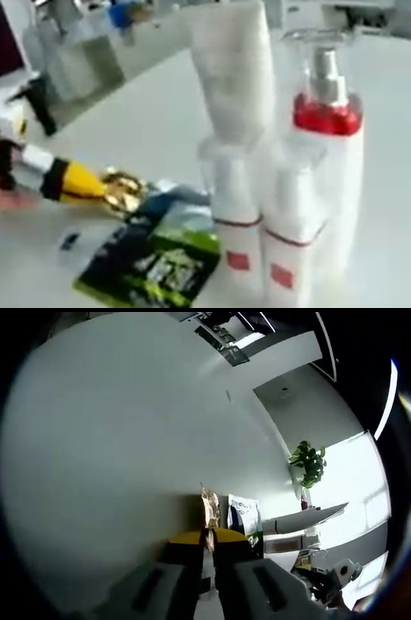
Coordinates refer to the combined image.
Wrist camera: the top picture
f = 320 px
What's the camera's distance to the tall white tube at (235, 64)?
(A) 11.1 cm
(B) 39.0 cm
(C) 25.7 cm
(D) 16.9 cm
D

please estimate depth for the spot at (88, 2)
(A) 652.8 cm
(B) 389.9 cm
B

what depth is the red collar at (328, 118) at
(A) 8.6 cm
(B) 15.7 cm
B

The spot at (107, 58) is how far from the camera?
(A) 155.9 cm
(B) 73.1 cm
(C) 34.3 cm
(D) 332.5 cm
D

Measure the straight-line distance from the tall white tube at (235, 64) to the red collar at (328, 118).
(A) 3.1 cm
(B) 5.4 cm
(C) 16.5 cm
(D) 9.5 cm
B

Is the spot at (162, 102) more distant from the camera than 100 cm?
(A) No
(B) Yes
A

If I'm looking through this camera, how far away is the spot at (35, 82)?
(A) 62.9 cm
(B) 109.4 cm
A

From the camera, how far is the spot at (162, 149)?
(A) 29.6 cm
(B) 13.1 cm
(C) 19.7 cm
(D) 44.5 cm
D

